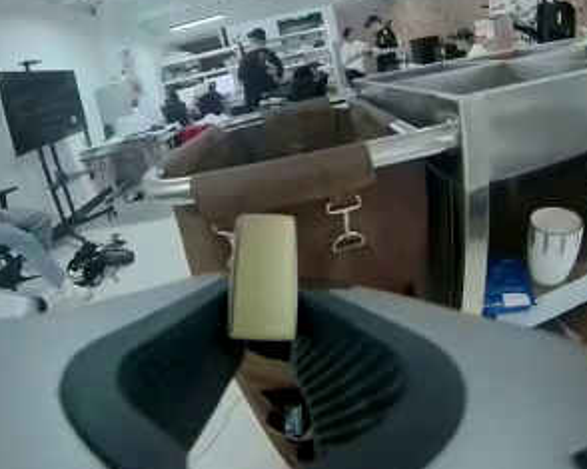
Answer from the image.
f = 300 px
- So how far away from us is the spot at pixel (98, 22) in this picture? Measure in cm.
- 315.2 cm.
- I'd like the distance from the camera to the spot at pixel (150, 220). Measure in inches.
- Depth: 111.5 in.
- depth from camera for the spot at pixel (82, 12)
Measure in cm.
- 285.3 cm from the camera.
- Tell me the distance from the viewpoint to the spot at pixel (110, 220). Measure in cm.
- Close to 294.6 cm.
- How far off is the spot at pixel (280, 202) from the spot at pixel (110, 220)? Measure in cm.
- 330.5 cm
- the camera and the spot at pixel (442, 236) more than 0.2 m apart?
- Yes.
